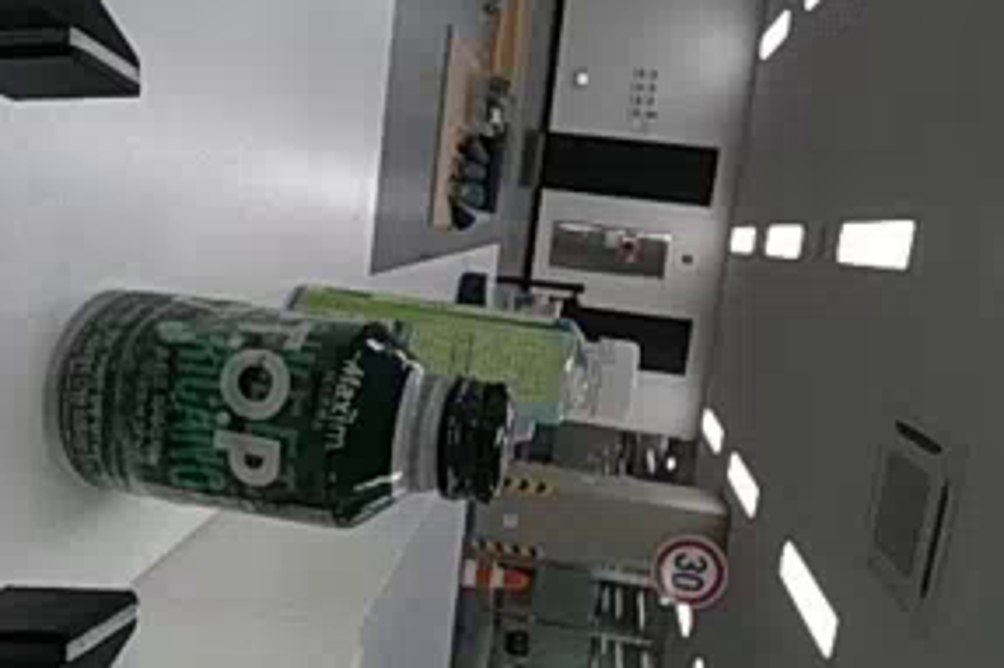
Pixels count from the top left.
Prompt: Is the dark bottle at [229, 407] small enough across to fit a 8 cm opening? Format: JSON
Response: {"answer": true}

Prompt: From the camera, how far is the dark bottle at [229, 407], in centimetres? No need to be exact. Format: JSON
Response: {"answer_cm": 21}

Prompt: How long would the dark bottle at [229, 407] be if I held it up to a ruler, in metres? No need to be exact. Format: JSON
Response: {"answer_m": 0.14}

